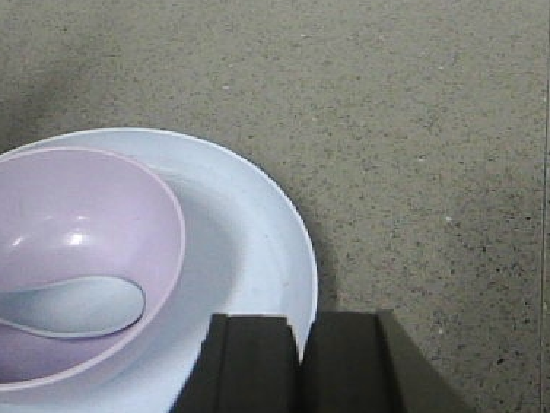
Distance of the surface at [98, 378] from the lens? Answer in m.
About 0.311 metres from the camera.
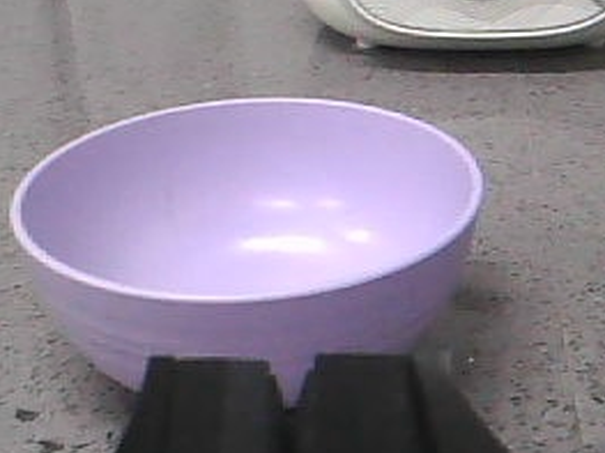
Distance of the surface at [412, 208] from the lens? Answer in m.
About 0.354 metres from the camera.
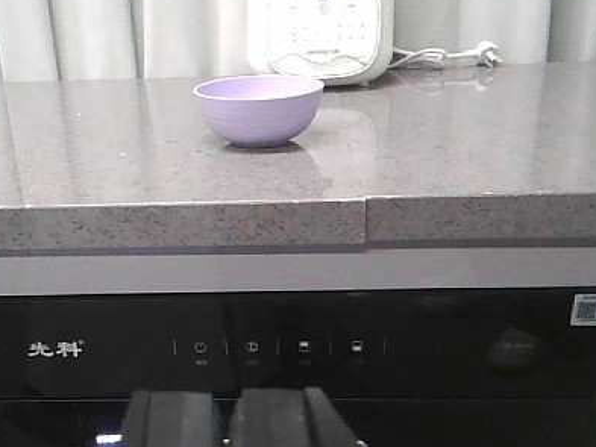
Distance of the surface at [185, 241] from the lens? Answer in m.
About 0.633 metres from the camera.
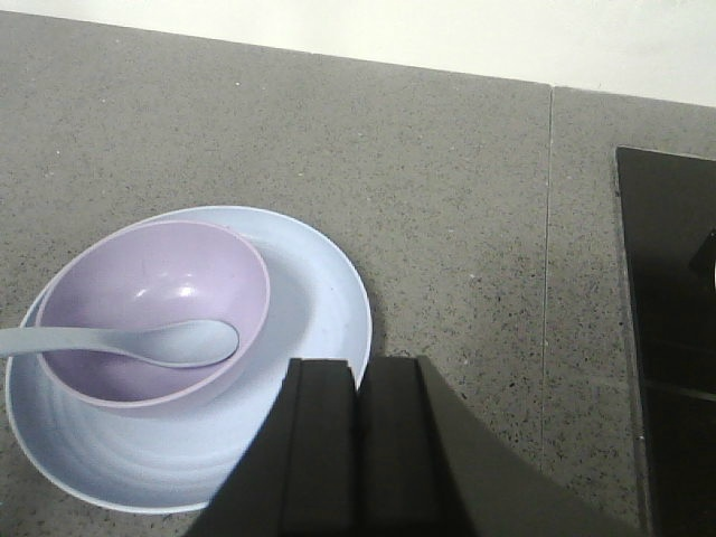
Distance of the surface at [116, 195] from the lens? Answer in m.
About 0.483 metres from the camera.
